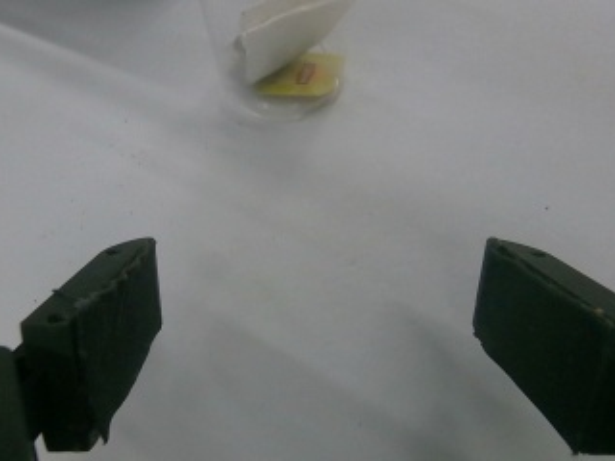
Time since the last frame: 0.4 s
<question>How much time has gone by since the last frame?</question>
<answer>It has been 0.4 s since the last frame.</answer>
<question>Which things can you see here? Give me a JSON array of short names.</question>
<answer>["clear container", "white paper-like piece", "yellow tag", "white surface", "two dark gripper fingers"]</answer>
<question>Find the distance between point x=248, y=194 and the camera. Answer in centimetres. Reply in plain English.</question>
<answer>It's 14.1 cm away.</answer>
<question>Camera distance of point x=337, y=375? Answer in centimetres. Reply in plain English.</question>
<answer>Somewhere near 11.1 cm.</answer>
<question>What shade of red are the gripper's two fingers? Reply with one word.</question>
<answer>Black</answer>
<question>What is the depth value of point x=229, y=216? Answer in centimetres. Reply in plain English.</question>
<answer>Roughly 13.6 cm from the viewpoint.</answer>
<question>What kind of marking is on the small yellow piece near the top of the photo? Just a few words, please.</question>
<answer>A small reddish mark</answer>
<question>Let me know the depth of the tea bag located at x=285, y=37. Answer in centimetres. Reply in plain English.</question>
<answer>Its depth is about 13.7 cm.</answer>
